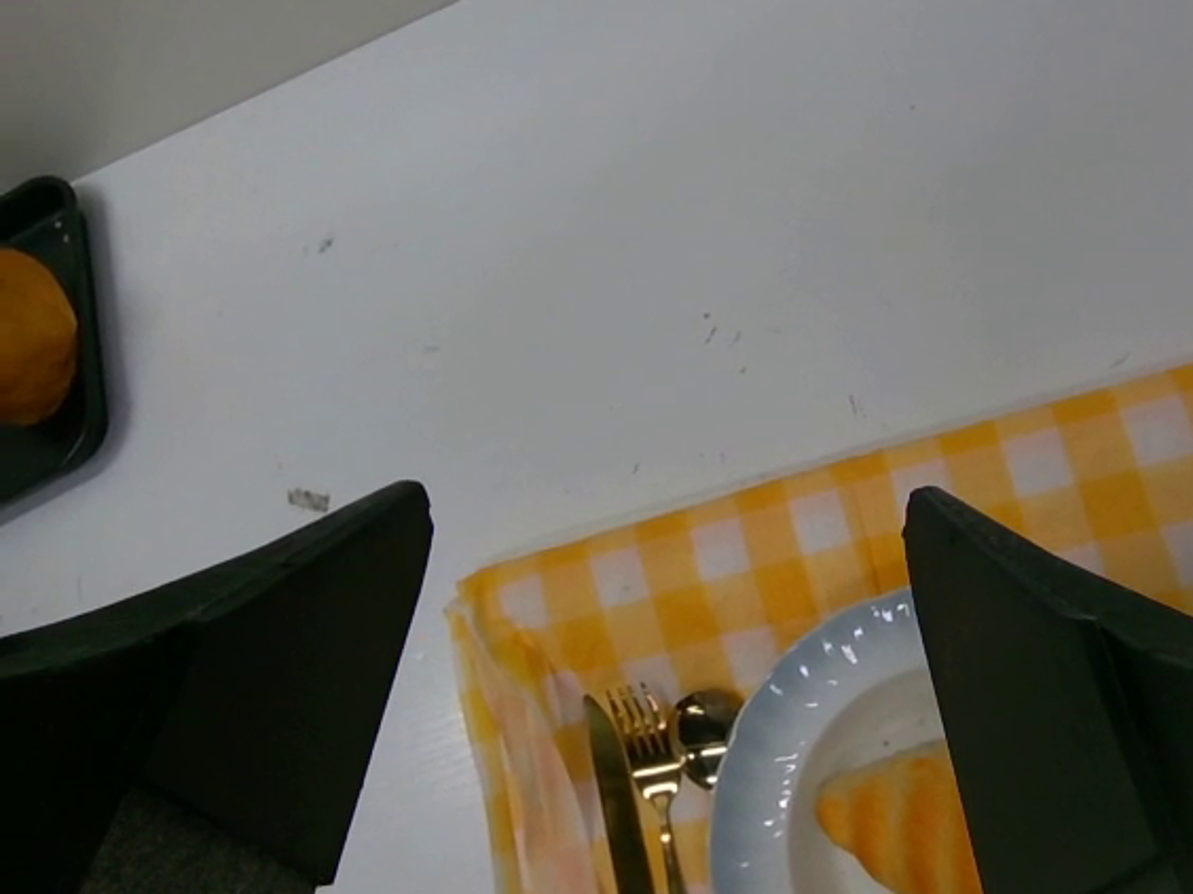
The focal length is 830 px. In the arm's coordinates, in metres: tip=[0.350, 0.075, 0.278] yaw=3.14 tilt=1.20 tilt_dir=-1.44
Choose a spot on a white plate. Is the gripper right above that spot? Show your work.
White plate: at (849, 700)
Spot straight below the gripper: (857, 596)
Error right in the picture ≈ -0.003 m
Error up in the picture ≈ -0.043 m
Picture right, in the arm's axes = (cos(yaw), sin(yaw)) = (cos(3.14), sin(3.14)) = (-1.000, 0.002)
Picture up, in the arm's axes = (-sin(yaw), cos(yaw)) = (-0.002, -1.000)
Move = error right × picture right + error up × picture up = -0.003 × (-1.000, 0.002) + (-0.043) × (-0.002, -1.000) = (0.003, 0.043) m
New position = tip + move = (0.350, 0.075) + (0.003, 0.043) = (0.353, 0.118) m
Length of the move = √(0.003² + 0.043²) = 0.043 m
Lined up (within 0.02 m)? 0.043 ≥ 0.02, so no
